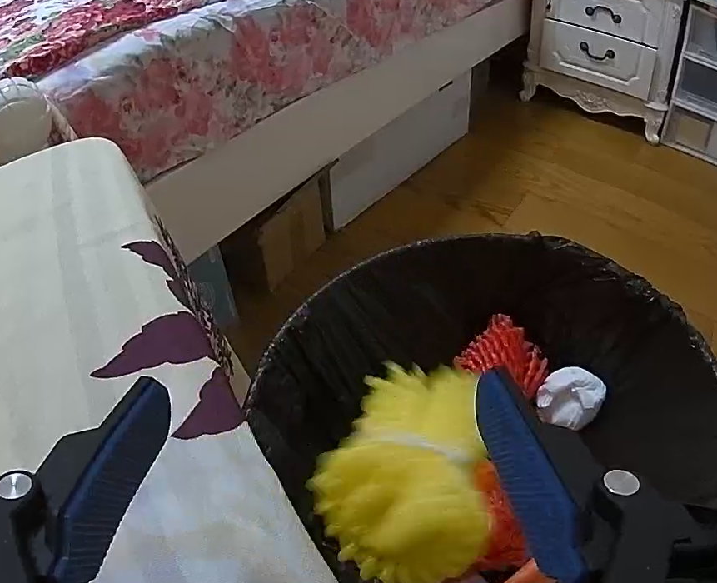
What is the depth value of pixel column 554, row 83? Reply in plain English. Looking through the camera, pixel column 554, row 83 is about 63.4 inches away.
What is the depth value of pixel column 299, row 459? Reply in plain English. Looking through the camera, pixel column 299, row 459 is about 10.2 inches away.
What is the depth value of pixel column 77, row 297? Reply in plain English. Looking through the camera, pixel column 77, row 297 is about 8.3 inches away.
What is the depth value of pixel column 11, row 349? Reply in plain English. Looking through the camera, pixel column 11, row 349 is about 7.3 inches away.
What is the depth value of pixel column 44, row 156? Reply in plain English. Looking through the camera, pixel column 44, row 156 is about 12.0 inches away.
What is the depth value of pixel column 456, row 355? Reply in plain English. Looking through the camera, pixel column 456, row 355 is about 13.9 inches away.
